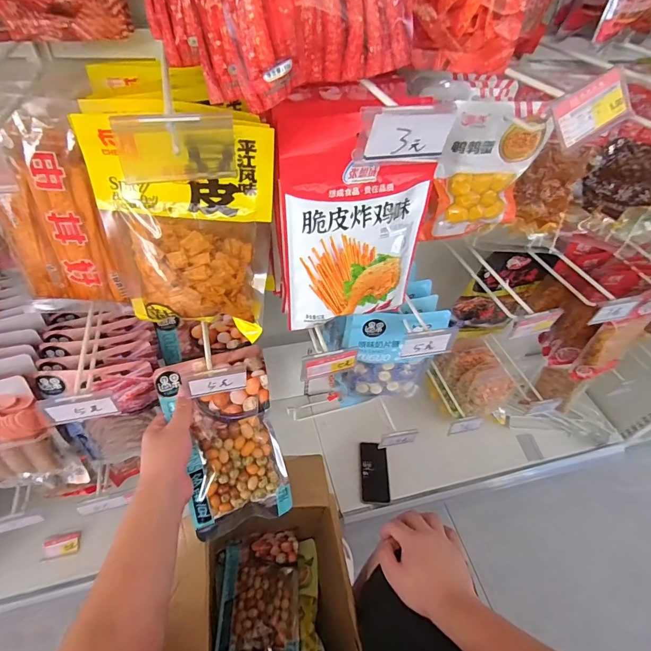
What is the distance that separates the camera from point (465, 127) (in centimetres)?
41.9

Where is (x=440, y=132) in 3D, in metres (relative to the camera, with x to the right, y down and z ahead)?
(0.093, -0.158, 0.322)

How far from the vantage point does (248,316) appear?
48.0cm

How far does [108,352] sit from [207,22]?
0.433 meters

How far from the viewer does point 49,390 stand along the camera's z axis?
522 mm

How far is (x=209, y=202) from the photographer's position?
378 mm

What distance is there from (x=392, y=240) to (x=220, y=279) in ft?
0.656

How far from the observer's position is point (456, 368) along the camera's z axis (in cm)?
113.3

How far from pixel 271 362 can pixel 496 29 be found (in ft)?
3.153

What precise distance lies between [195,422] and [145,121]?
396 millimetres

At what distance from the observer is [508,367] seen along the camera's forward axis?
1022mm

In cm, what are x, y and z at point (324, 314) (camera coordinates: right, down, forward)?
(-0.3, -1.4, 48.5)

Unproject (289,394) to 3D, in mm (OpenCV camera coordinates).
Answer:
(-114, 210, 1196)

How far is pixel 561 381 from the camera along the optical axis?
1.120 m

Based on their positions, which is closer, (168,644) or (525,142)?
(525,142)

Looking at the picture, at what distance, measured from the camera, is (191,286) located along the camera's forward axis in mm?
427

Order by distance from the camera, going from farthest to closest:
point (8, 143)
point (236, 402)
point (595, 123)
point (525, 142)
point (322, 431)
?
point (322, 431), point (236, 402), point (525, 142), point (8, 143), point (595, 123)

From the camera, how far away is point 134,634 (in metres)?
0.353

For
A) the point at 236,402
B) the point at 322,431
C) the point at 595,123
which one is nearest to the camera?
the point at 595,123

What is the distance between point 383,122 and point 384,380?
0.488m

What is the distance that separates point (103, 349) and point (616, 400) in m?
1.363

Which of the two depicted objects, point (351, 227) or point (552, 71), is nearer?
point (351, 227)

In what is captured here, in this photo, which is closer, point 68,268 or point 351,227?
point 351,227
